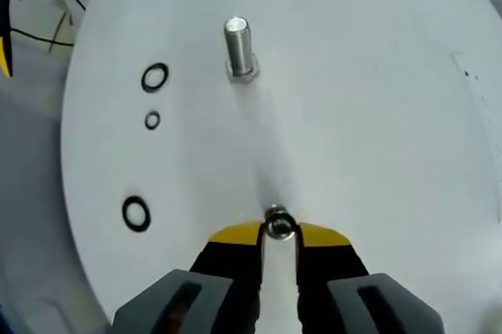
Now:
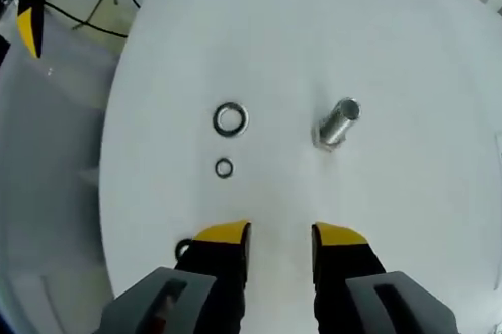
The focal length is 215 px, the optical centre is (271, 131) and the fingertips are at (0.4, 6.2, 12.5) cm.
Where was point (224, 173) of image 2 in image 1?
[153, 125]
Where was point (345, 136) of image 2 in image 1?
[259, 67]
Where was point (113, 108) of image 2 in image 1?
[67, 107]
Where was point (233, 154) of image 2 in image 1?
[160, 106]
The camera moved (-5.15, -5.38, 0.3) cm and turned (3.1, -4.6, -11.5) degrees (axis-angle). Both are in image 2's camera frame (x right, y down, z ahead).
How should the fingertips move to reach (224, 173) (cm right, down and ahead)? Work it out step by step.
Same point in image 1: (153, 125)
Lens distortion: too large to triangulate
Estimated depth ≈ 18.9 cm
Right of the camera ≈ -4.3 cm
Down from the camera ≈ 3.8 cm
Offset = (right, down, depth) - fingertips = (-4.3, 3.8, 18.9) - (0.4, 6.2, 12.5) = (-4.7, -2.4, 6.4) cm
Between the fingers? no
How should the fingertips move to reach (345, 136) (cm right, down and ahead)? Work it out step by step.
Same point in image 1: (259, 67)
Lens distortion: small
With the camera's turn undone = (259, 67) rotated by (-3.1, 4.6, 11.5) degrees = (288, 80)
Parallax in x = 288 - 345 = -57 px
Pixels from centre = 288 - 271 = 17 px
Depth = (focal length × move right - pixels from centre × move ahead) / parallax = (215 × (-5.15) - 17 × 0.3) / (-57) = (-1107.25 - 5.1) / (-57) = -1112.35 / (-57) = 19.5 cm
Right of the camera ≈ 7.0 cm
Down from the camera ≈ 0.5 cm
Offset = (right, down, depth) - fingertips = (7.0, 0.5, 19.5) - (0.4, 6.2, 12.5) = (6.6, -5.7, 7.0) cm
Between the fingers? no
